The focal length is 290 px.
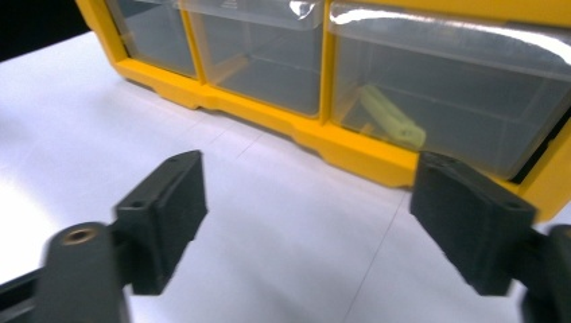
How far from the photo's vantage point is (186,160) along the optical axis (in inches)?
3.61

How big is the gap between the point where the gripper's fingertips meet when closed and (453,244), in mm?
51

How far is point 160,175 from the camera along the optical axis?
0.271ft

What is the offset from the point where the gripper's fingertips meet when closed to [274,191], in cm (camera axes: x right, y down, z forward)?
(-1.6, 1.2, 8.6)

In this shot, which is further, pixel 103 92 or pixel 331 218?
pixel 103 92

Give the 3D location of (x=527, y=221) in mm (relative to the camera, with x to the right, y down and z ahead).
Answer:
(57, 14, 68)

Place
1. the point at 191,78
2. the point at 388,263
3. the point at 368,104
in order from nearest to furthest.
the point at 388,263
the point at 368,104
the point at 191,78

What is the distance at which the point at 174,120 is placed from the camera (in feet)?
0.869

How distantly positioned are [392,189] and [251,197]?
0.094 m

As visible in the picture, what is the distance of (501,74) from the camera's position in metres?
0.128

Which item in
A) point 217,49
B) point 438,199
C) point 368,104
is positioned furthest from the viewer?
point 217,49

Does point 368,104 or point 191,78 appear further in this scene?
point 191,78

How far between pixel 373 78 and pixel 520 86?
6.7 cm

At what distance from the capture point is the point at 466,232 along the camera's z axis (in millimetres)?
79

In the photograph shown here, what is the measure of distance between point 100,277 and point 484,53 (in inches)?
5.91

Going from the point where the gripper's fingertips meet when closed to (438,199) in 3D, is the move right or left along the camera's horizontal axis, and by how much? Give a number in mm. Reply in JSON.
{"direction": "right", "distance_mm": 39}

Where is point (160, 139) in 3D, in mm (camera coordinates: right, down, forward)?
(-104, -20, 246)

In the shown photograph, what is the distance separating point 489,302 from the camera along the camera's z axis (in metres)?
0.140

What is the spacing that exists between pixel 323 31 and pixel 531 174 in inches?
5.06

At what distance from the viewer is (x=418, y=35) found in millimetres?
131

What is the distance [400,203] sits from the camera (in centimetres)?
18.5

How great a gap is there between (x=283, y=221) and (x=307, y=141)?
0.203 ft

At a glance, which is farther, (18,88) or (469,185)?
(18,88)

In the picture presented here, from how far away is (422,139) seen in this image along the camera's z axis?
171 mm

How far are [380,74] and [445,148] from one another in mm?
56

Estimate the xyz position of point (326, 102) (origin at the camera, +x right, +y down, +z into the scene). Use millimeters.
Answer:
(28, -39, 194)

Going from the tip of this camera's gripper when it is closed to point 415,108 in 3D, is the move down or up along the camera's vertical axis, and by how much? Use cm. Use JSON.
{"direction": "up", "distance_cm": 3.8}
